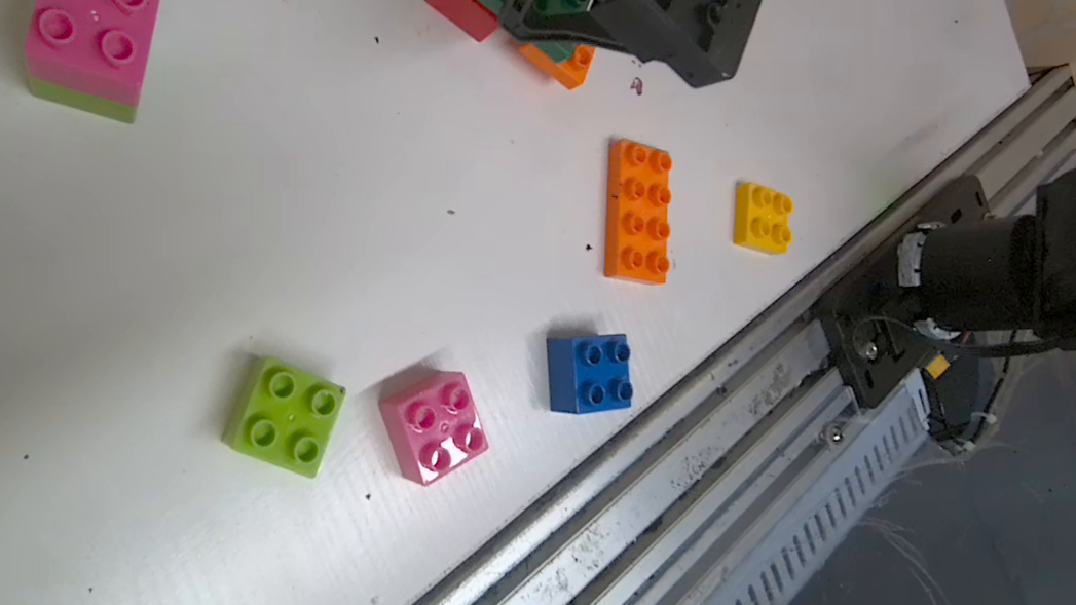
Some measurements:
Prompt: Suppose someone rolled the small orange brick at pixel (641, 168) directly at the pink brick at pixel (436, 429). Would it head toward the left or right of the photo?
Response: left

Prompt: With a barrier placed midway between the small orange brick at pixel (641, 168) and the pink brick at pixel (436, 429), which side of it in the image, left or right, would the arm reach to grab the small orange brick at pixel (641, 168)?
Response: right

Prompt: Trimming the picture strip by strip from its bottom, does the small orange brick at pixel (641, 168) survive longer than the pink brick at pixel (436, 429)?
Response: yes

